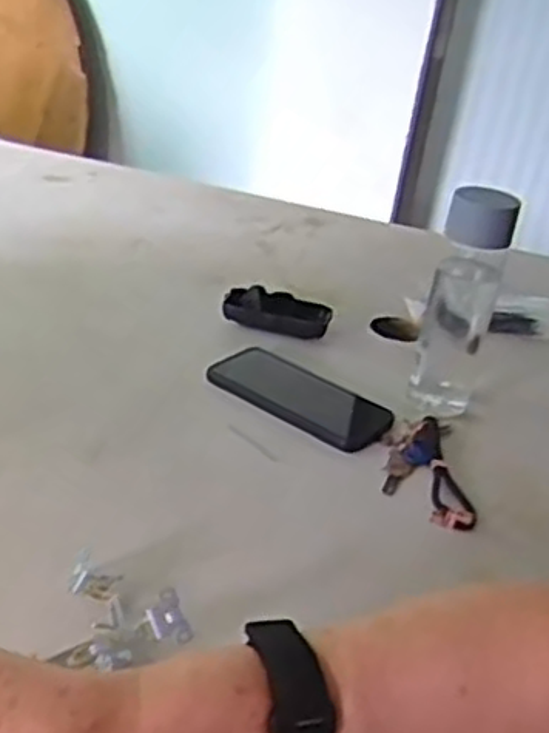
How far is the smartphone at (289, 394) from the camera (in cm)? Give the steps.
Edge pixels: (220, 360), (382, 439)
True span across the view ≈ 16.7 cm
Apparent span = sqrt((382 - 220)^2 + (439 - 360)^2) = 180 px
Focal length ≈ 920 px
Depth = focal length * true span / apparent span = 920 * 16.7 / 180 = 85.4 cm
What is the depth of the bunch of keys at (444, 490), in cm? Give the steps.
Edge pixels: (425, 416), (467, 532)
True span across the view ≈ 10.3 cm
Apparent span = sqrt((467 - 425)^2 + (532 - 416)^2) = 123 px
Depth = focal length * true span / apparent span = 920 * 10.3 / 123 = 77.0 cm
